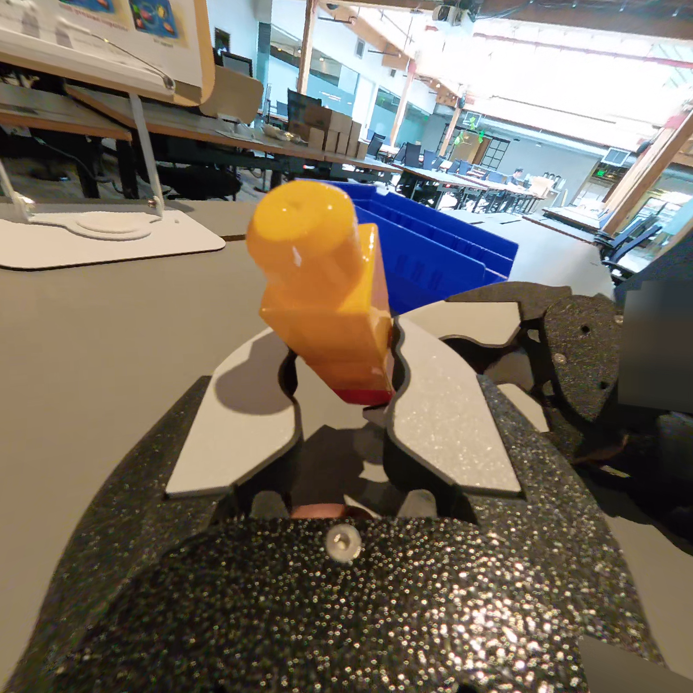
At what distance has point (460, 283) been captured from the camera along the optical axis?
1.032ft

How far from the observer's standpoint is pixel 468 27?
4589 mm

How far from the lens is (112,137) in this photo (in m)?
1.191

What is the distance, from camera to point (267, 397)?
8.5cm

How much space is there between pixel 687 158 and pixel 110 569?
747.9 cm

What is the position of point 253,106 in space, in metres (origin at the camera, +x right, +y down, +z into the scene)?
(-0.538, -1.385, 1.677)

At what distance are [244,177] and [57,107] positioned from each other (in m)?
3.234

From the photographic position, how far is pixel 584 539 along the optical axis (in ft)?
0.180

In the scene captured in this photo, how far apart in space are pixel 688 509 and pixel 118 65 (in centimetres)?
64.8

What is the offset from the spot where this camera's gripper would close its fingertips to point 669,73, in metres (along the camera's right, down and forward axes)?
(4.927, -4.163, 4.293)

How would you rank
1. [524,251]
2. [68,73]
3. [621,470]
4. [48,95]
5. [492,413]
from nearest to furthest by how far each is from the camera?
[492,413], [621,470], [68,73], [524,251], [48,95]

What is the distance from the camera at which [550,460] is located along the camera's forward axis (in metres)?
0.069

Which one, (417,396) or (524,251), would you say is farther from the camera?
(524,251)

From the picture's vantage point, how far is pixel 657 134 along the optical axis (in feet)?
15.927

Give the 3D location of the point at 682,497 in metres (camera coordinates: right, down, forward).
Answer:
(0.237, 0.107, 0.205)

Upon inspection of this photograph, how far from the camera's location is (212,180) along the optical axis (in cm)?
193.6

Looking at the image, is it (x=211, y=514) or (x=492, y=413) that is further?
(x=492, y=413)

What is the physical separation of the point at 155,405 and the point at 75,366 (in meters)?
0.066

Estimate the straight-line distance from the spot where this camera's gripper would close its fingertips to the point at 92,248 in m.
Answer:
0.337

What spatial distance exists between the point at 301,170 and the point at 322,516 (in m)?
2.341

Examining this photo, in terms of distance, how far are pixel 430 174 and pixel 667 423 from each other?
455.4cm

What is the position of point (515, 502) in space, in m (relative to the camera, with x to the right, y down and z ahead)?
(0.035, 0.033, 0.061)

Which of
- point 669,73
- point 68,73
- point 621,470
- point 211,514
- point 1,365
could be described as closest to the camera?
point 211,514

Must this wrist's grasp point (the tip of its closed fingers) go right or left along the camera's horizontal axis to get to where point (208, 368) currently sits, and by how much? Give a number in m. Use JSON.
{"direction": "left", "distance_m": 0.109}

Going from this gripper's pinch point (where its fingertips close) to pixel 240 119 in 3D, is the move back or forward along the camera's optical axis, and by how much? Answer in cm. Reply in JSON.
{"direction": "forward", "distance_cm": 155.0}

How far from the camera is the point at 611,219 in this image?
13.430 feet

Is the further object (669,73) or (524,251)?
(669,73)
